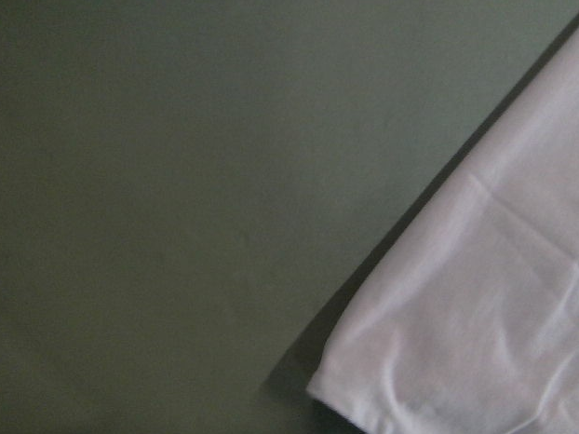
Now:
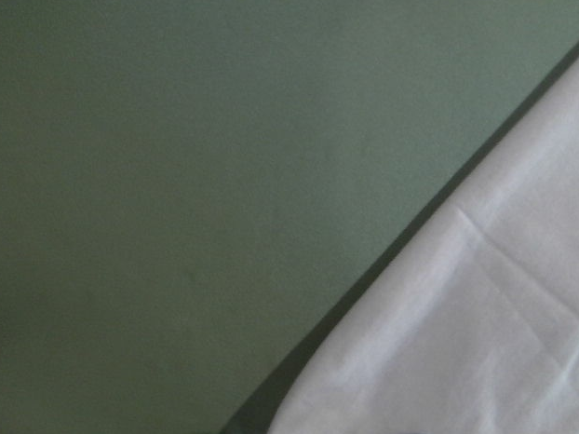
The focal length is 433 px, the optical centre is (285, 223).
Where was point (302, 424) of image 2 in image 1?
[346, 353]
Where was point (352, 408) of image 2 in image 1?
[387, 339]
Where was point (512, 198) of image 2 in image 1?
[514, 161]
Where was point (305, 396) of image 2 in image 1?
[348, 330]
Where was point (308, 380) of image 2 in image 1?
[350, 317]
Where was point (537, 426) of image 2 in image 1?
[540, 348]
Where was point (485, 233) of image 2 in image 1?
[492, 192]
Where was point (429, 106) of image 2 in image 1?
[442, 86]
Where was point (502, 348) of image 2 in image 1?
[509, 286]
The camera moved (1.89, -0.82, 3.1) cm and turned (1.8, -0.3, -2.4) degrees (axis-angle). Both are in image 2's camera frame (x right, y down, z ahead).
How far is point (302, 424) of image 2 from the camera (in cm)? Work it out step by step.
Same point in image 1: (346, 353)
Lens distortion: small
Without the rotation = (346, 353) rotated by (-1.8, 0.3, 2.4) degrees = (343, 371)
Disparity in y = 371 - 424 = -53 px
Pixels from centre = 371 - 223 = 148 px
Depth = (focal length * move down - pixels from centre * move ahead) / disparity = (433 * (-0.82) - 148 * 3.1) / (-53) = (-355.06 - 458.8) / (-53) = -813.86 / (-53) = 15.4 cm
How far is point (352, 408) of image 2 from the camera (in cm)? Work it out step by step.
Same point in image 1: (387, 339)
Lens distortion: small
Without the rotation = (387, 339) rotated by (-1.8, 0.3, 2.4) degrees = (385, 358)
Disparity in y = 358 - 408 = -50 px
Pixels from centre = 358 - 223 = 135 px
Depth = (focal length * move down - pixels from centre * move ahead) / disparity = (433 * (-0.82) - 135 * 3.1) / (-50) = (-355.06 - 418.5) / (-50) = -773.56 / (-50) = 15.5 cm
